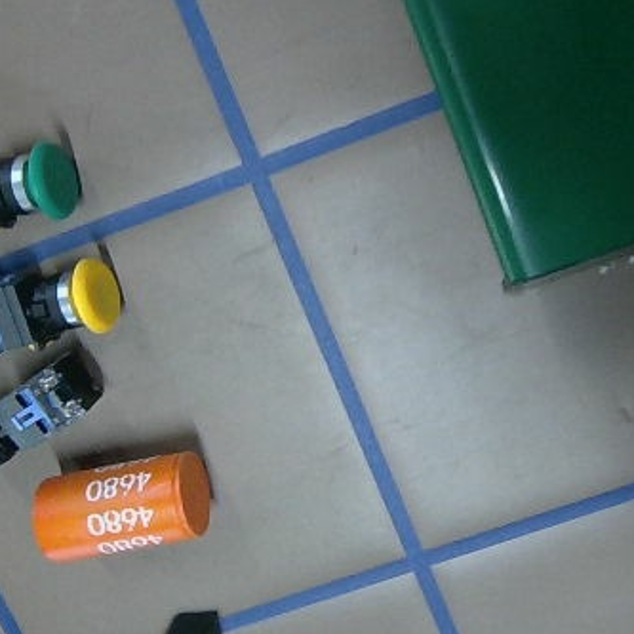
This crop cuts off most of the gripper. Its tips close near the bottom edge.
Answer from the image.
Looking down the gripper's axis, the fingertips are behind the yellow button @ (94, 292) by 273 millimetres.
The end-effector-frame vertical offset from the gripper line to the yellow button @ (94, 292) comes out to 35 millimetres up.
Relative to the jaws, the side-to-side position of the orange cylinder @ (145, 501) is 152 millimetres to the left.
The side of the gripper that the yellow button @ (94, 292) is on is the left.
